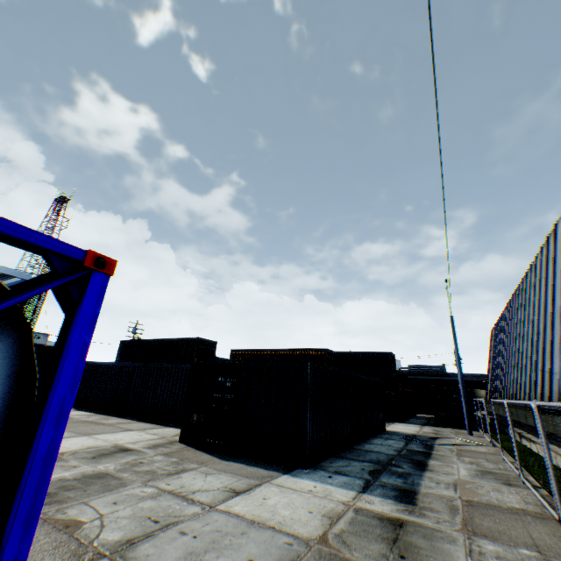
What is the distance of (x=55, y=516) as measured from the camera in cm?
448

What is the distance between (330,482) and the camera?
22.9 feet

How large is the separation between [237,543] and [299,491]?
8.55 feet

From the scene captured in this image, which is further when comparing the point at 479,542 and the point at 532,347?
the point at 532,347

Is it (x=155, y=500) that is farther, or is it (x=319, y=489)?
(x=319, y=489)

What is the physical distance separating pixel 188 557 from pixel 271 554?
3.64 feet

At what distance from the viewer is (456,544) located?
4.42 m

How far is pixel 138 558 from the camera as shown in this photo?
358cm

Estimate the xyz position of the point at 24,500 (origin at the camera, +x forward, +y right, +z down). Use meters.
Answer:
(1.61, -1.47, 1.26)

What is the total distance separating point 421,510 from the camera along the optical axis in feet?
18.5

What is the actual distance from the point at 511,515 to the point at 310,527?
14.2 feet

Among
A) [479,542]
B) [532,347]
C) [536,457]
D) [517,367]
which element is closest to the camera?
[479,542]

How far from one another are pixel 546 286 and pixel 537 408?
46.9ft

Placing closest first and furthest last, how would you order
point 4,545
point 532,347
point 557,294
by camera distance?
point 4,545
point 557,294
point 532,347

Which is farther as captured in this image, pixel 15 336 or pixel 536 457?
pixel 536 457

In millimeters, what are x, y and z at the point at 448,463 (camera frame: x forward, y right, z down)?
(9844, 5891, 6414)

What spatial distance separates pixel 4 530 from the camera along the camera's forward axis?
5.12 feet

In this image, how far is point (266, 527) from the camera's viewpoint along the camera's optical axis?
458 centimetres

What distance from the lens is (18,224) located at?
174cm

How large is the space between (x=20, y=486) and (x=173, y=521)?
4.03 metres

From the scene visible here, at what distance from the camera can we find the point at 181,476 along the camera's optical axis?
22.1 ft

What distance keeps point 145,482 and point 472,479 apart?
28.7 feet

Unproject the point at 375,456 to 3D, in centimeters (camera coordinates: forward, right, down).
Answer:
(1020, 346, 639)
